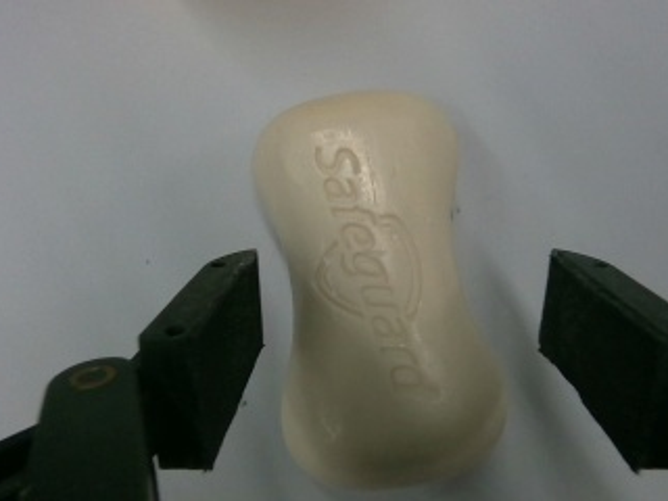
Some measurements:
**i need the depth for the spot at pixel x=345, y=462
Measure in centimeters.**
9.5 cm.

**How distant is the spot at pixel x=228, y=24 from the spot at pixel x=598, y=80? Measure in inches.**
4.4 in.

